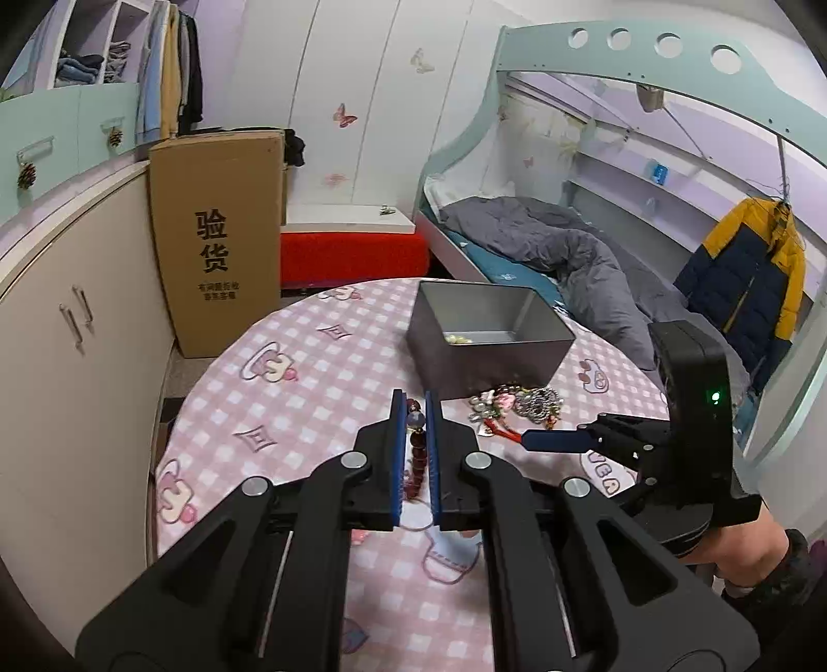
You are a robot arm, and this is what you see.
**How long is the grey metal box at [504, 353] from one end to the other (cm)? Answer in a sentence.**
It's 16.3 cm long.

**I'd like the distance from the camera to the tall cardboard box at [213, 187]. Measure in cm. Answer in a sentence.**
The tall cardboard box at [213, 187] sits about 75.3 cm away.

